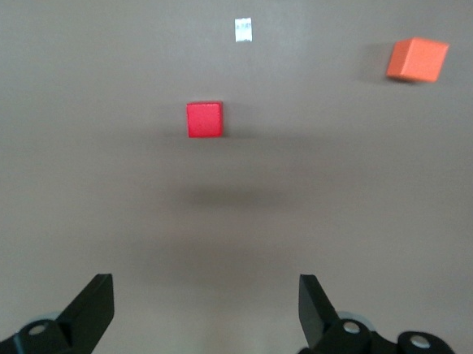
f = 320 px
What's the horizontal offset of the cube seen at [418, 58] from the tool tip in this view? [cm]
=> right 26.6
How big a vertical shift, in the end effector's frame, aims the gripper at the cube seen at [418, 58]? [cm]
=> up 18.0
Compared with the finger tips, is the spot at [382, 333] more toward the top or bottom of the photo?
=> bottom
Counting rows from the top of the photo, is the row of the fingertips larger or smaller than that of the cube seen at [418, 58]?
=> larger
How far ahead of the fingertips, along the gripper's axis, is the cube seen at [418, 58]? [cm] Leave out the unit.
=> 27.2
